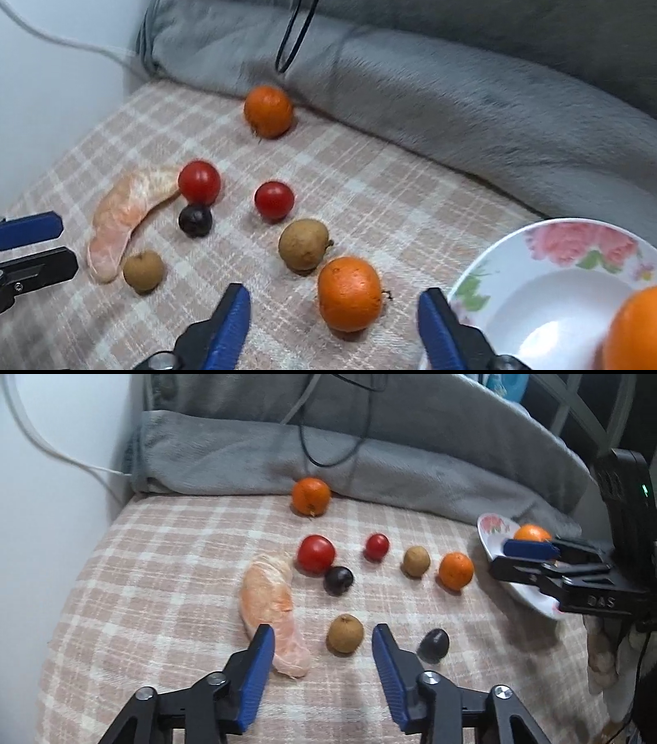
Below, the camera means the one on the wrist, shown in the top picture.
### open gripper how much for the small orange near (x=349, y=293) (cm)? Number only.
3.0

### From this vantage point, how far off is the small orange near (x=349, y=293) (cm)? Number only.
15.7

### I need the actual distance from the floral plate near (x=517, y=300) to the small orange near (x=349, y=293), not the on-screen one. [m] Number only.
0.087

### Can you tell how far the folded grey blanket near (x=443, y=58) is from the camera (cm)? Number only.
21.1

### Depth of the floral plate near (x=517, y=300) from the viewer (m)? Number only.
0.157

